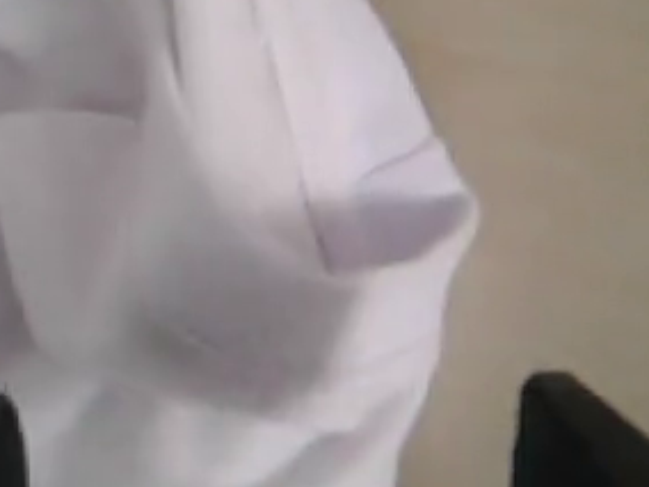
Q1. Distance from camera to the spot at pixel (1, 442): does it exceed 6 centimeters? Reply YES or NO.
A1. YES

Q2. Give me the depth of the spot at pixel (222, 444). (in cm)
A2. It's roughly 17.8 centimeters from the lens.

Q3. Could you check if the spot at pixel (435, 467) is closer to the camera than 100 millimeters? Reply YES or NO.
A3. NO

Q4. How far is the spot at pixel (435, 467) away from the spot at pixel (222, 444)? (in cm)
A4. About 3.3 centimeters.

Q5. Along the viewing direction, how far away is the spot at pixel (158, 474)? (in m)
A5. Approximately 0.179 meters.

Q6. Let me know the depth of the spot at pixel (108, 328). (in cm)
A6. I'd estimate 17.9 centimeters.

